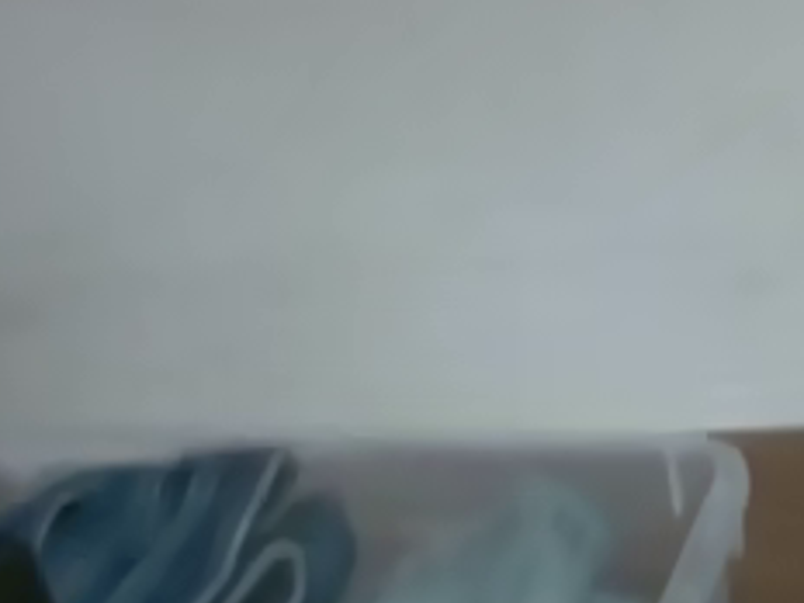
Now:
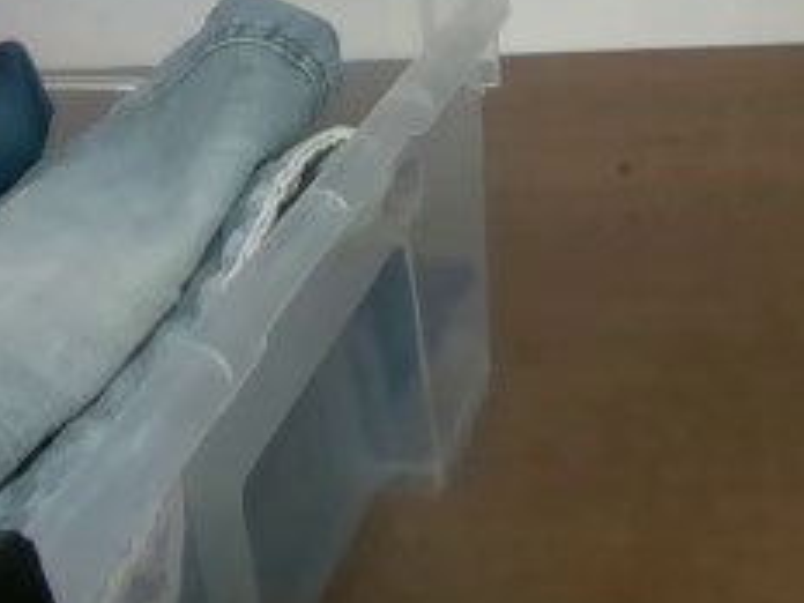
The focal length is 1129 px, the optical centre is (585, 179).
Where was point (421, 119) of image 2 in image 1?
out of view
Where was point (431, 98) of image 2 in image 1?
[699, 596]
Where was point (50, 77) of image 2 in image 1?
[362, 524]
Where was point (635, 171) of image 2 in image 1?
out of view
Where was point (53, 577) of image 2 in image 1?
on the gripper
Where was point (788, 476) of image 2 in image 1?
out of view
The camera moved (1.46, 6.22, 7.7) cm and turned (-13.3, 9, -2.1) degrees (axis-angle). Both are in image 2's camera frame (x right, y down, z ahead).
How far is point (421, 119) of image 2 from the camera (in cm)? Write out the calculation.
Same point in image 1: out of view, so can't triangulate
Depth by eye ≈ 26.6 cm
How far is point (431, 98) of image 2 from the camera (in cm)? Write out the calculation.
Same point in image 1: (699, 596)
Lens distortion: small
With the camera's turn undone = (699, 596) rotated by (13.3, -9, 2.1) degrees = (509, 316)
Parallax in y = 316 − 98 = 218 px
Pixels from centre = 316 − 179 = 137 px
Depth = (focal length × move down − pixels from centre × move ahead) / parallax = (1129 × 6.22 − 137 × 7.7) / 218 = (7022.38 − 1054.9) / 218 = 5967.48 / 218 = 27.4 cm
